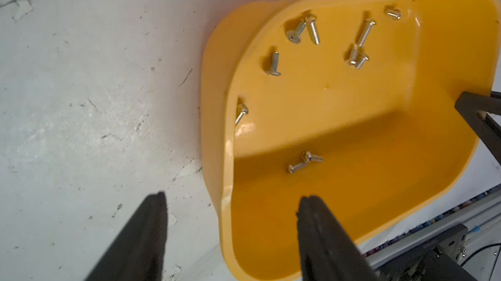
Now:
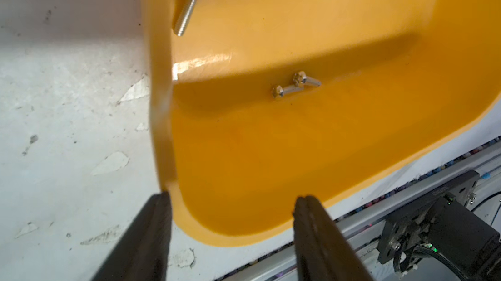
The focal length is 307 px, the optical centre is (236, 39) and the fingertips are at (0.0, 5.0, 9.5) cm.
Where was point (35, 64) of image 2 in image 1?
[127, 157]
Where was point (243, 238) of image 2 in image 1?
out of view
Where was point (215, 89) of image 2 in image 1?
[243, 166]
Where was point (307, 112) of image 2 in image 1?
[313, 183]
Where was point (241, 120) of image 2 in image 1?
[264, 191]
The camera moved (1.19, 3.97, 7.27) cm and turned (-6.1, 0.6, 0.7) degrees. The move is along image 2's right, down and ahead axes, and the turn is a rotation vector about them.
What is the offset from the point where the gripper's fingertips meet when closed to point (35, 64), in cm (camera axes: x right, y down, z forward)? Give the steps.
Same point in image 1: (127, 157)
Lens distortion: small
With the camera's turn undone = (127, 157) rotated by (6.1, -0.6, -0.7) degrees = (128, 122)
Shift in x = 128 - 35 = 93 px
Pixels from centre = 128 - 236 = -108 px
Depth = (focal length * move right - pixels from centre * move ahead) / shift = (307 * 1.19 - (-108) * 7.27) / 93 = (365.33 - (-785.16)) / 93 = 1150.49 / 93 = 12.4 cm
Right of the camera = (x - centre x) * depth / focal length = (35 - 236) * 12.4 / 307 = -8.1 cm
Down from the camera = (y - centre y) * depth / focal length = (64 - 39) * 12.4 / 307 = 1.0 cm
From the fingertips = (right, down, depth) - fingertips = (-8.1, 1.0, 12.4) - (0.0, 5.0, 9.5) = (-8.1, -4.0, 2.9) cm
Is that point where the fingertips would close? no
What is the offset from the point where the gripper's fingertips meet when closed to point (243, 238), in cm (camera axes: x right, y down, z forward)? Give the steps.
Same point in image 1: out of view, so can't triangulate
Depth by eye ≈ 12.8 cm
Right of the camera ≈ 0.3 cm
Down from the camera ≈ 7.8 cm
From the fingertips = (right, down, depth) - fingertips = (0.3, 7.8, 12.8) - (0.0, 5.0, 9.5) = (0.3, 2.8, 3.3) cm
Is that point where the fingertips would close? no
